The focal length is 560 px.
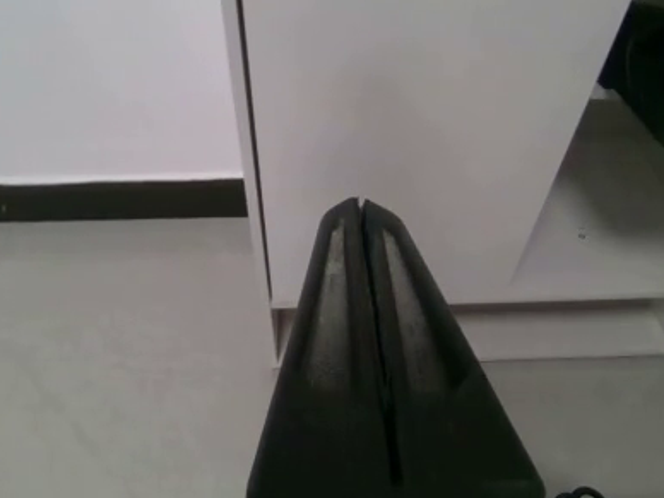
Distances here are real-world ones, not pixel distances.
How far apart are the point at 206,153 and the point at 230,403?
0.28m

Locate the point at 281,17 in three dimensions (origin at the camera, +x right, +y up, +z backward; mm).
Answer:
(-27, 123, -297)

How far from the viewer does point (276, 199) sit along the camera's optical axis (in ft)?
1.29

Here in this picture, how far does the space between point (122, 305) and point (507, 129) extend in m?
0.46

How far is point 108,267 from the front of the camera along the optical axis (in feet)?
2.17

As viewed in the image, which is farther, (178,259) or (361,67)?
(178,259)

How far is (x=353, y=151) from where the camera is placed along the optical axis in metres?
0.37

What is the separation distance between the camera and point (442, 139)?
0.37m

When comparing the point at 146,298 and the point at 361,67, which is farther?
the point at 146,298

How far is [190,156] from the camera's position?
655 mm

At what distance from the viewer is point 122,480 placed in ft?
1.72

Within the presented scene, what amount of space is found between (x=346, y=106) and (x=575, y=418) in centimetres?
42.5

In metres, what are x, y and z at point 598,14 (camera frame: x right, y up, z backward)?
(0.147, 0.130, -0.312)

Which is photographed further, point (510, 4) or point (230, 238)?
point (230, 238)

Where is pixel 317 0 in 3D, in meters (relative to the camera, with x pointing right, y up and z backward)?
(-0.008, 0.130, -0.292)

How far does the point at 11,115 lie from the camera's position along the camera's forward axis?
599mm

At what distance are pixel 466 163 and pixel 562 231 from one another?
8.80 inches

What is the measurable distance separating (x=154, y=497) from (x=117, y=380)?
12.8cm

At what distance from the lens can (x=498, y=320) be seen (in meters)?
0.62

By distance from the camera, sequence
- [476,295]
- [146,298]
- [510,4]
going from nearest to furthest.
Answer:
[510,4] → [476,295] → [146,298]

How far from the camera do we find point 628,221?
1.860 feet

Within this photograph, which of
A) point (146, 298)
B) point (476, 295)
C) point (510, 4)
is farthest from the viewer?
point (146, 298)

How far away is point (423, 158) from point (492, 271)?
14.8 centimetres
